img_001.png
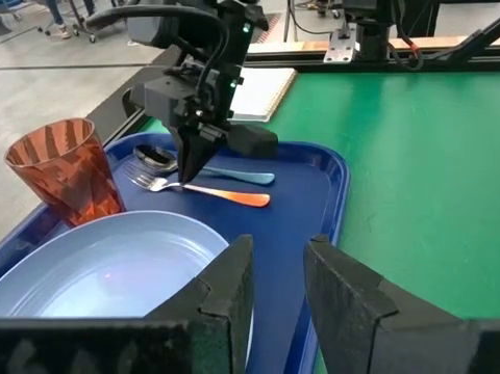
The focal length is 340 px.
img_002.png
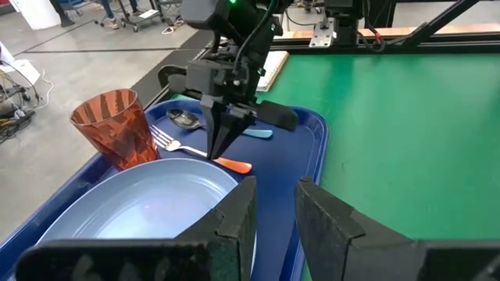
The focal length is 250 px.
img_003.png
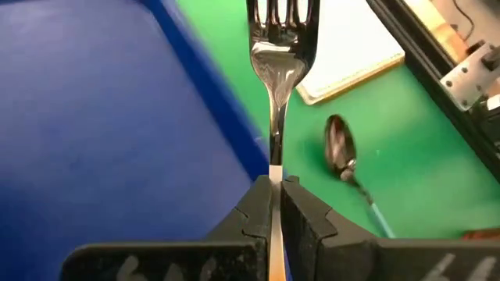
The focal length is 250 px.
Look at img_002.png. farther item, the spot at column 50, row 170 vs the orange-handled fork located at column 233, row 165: the spot at column 50, row 170
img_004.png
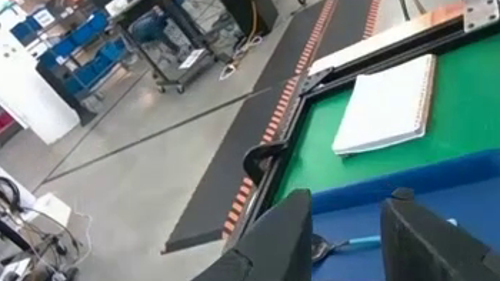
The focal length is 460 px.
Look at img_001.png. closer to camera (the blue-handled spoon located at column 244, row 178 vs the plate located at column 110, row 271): the plate
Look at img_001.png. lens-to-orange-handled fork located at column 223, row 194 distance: 42.8 centimeters
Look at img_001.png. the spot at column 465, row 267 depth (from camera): 31.0 centimeters
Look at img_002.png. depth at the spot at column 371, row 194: 32.5 centimeters
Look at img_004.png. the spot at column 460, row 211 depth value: 43.7 centimeters
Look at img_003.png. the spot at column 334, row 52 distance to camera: 27.0 centimeters
